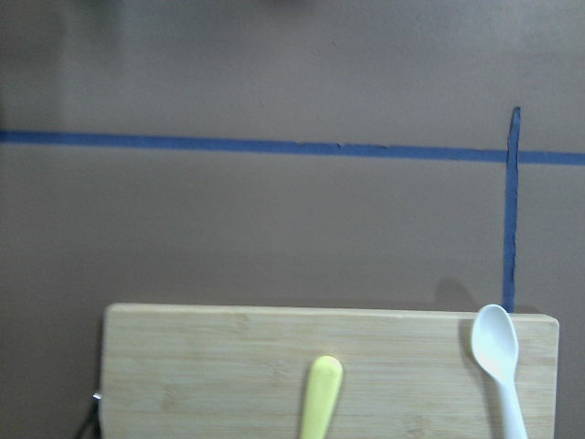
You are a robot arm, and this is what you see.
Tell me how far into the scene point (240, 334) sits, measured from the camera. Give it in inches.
~12.0 in.
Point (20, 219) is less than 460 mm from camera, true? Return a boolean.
True
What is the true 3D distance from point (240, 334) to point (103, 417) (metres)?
~0.113 m.
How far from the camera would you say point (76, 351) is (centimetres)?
~31.4 cm.
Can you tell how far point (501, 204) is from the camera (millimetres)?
~329 mm.
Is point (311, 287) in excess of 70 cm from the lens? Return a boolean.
False
